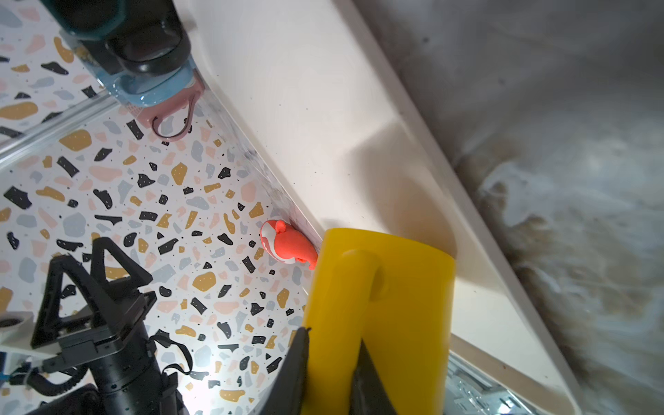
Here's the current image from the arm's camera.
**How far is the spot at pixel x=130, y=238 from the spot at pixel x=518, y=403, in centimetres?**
87.6 cm

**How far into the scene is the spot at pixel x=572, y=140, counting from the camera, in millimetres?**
64 mm

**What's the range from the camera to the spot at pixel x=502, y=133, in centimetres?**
7.6 cm

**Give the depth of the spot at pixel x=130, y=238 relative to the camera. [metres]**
0.679 m

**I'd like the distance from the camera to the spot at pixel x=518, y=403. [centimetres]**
18.3 cm

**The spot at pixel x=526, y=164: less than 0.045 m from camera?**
nope

